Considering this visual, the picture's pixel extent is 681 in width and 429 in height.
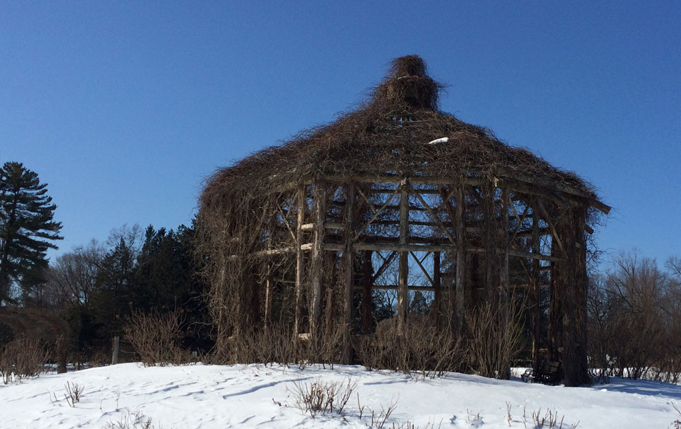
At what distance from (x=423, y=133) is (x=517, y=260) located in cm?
634

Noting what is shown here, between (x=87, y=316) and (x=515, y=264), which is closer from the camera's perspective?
(x=515, y=264)

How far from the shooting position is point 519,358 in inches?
698

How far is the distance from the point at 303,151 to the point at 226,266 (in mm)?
3077

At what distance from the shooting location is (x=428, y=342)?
32.9 feet

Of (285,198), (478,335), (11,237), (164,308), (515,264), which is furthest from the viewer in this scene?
(11,237)

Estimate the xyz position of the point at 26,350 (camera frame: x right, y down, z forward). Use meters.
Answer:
(-5.99, 2.60, 13.03)

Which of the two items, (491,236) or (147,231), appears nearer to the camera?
(491,236)

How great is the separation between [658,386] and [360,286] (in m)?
6.85

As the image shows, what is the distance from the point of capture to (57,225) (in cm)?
3831

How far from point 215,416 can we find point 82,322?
87.1 ft

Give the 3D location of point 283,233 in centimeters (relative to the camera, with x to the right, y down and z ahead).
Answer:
(-115, 39, 1351)

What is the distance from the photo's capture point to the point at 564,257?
42.9 feet

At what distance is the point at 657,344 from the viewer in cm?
1675

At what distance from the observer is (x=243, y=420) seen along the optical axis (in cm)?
752

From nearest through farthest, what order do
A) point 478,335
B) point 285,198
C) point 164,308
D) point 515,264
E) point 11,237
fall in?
point 478,335 < point 285,198 < point 515,264 < point 164,308 < point 11,237

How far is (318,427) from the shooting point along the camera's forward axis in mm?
7247

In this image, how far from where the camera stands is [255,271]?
13.9 meters

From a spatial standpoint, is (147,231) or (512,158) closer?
(512,158)

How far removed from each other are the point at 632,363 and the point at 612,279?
16.7m

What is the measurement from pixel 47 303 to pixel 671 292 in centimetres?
4664

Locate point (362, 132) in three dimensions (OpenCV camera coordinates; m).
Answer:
(0.44, -1.58, 12.94)

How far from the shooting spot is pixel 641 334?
16.0 metres
